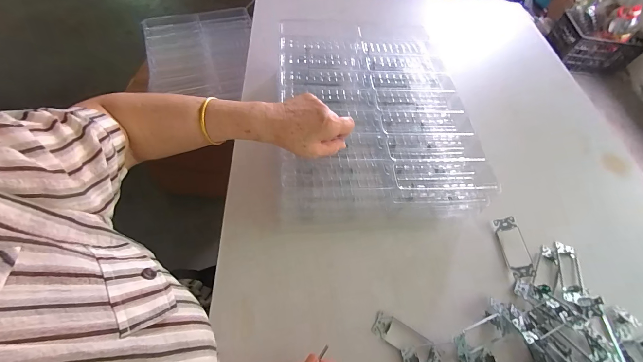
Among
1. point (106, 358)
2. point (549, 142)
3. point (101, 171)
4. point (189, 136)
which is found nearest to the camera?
point (106, 358)

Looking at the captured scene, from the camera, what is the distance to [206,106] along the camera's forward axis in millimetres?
380

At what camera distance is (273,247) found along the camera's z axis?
48.1 cm

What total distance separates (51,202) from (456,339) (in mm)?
515

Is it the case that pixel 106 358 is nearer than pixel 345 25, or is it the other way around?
pixel 106 358

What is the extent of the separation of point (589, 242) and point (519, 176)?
0.164 metres

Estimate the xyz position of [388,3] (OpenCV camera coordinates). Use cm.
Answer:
(21.8, -57.8, 91.8)

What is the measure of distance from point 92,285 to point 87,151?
0.149 meters

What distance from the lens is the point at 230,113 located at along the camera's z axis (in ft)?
1.249

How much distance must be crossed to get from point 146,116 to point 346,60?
400 millimetres

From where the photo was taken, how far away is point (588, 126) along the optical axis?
67.2 cm

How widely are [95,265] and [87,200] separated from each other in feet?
0.240

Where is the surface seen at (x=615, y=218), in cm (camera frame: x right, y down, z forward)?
(54.5, 6.9, 52.1)

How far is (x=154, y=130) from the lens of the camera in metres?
0.378

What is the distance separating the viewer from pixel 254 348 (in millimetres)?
398

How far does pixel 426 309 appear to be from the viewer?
441 mm

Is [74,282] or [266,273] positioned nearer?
[74,282]

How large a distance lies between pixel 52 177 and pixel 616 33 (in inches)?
103.88

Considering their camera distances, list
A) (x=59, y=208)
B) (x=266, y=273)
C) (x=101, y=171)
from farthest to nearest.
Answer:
(x=266, y=273), (x=101, y=171), (x=59, y=208)

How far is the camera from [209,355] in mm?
277

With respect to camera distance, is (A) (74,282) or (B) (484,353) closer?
(A) (74,282)

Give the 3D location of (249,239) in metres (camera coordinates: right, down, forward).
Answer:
(-0.124, 0.100, 0.482)

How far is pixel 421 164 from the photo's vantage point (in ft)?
1.544
